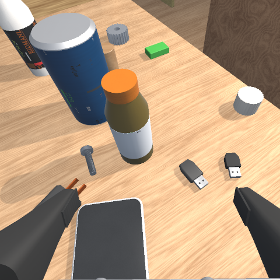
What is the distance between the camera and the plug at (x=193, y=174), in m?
Around 0.23 m

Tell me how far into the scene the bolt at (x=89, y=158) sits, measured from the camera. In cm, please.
Around 25 cm

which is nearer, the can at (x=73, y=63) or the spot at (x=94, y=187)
The can at (x=73, y=63)

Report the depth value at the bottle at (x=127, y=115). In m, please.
Around 0.18 m

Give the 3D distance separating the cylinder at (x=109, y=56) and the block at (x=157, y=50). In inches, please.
Around 4 in

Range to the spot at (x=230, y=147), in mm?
Around 249 mm

